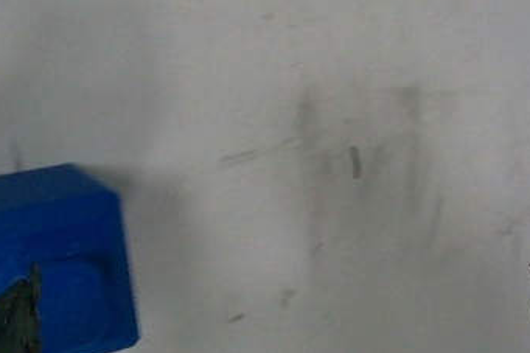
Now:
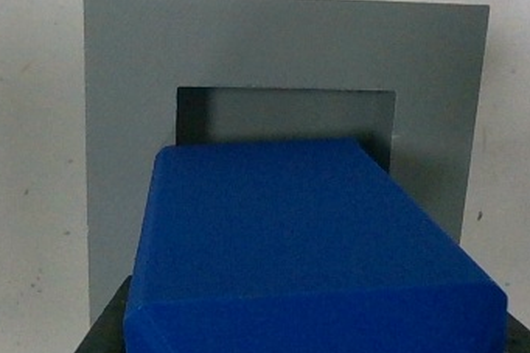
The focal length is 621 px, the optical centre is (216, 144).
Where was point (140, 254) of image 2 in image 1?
on the gripper
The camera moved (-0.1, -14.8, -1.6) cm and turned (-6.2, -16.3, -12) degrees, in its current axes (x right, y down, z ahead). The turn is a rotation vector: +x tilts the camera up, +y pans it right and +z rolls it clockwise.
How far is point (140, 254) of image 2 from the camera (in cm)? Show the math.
In image 1: it moves with the camera, so can't triangulate
Depth by eye ≈ 8.7 cm
